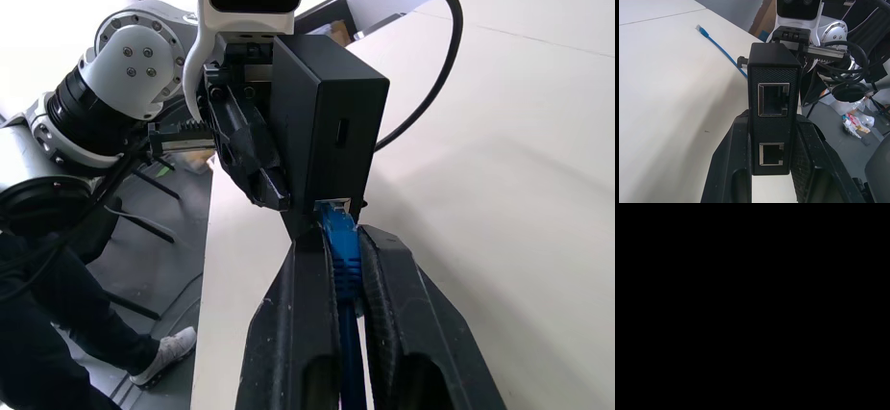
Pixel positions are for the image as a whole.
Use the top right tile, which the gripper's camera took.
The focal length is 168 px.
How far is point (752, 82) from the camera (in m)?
0.071
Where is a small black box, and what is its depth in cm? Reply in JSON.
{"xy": [774, 104], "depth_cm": 7.2}
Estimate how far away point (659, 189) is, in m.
0.146
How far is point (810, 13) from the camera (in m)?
0.168
